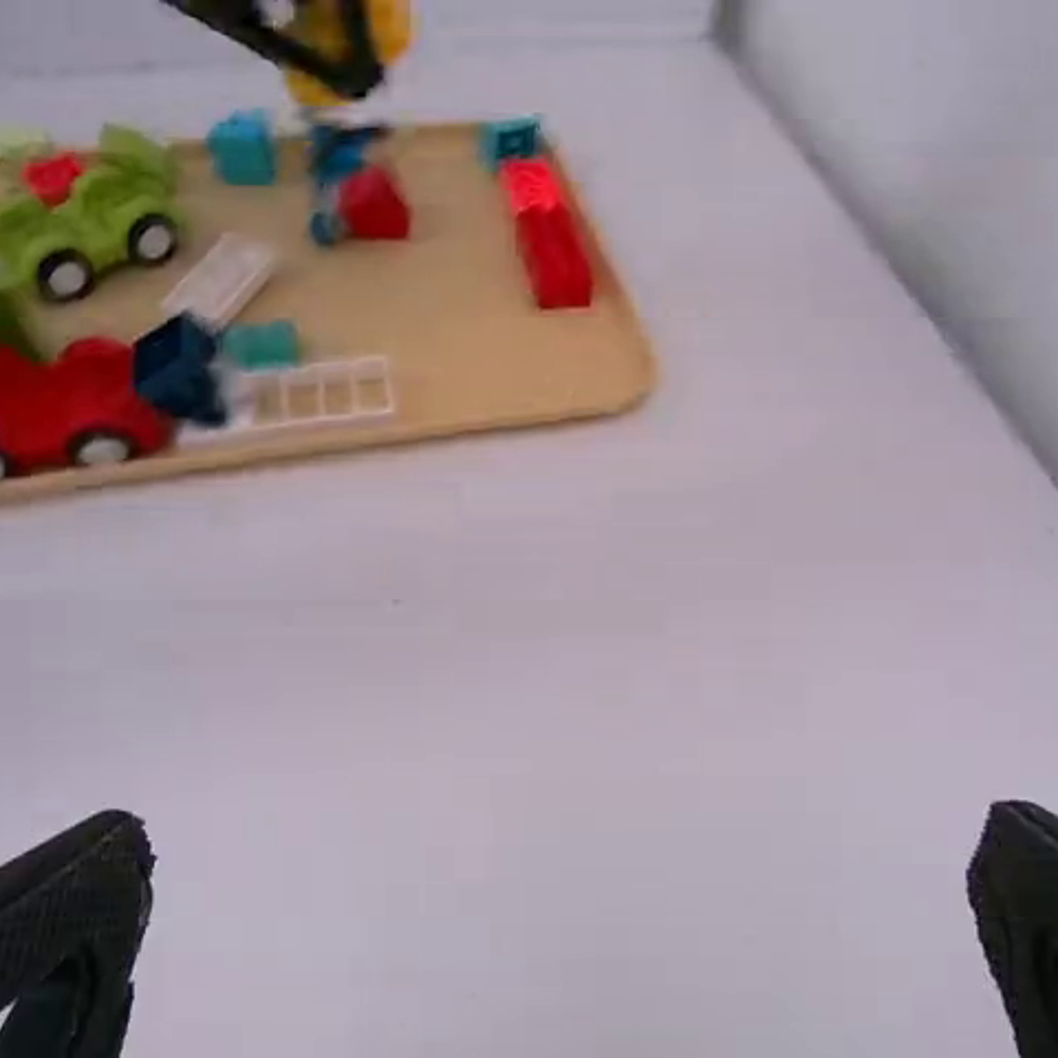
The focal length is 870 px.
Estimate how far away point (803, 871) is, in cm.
30.5
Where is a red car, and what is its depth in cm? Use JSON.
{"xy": [42, 406], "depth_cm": 36.1}
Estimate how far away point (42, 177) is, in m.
0.479
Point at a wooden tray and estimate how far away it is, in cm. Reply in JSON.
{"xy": [474, 395], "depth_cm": 43.0}
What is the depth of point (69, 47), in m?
0.585
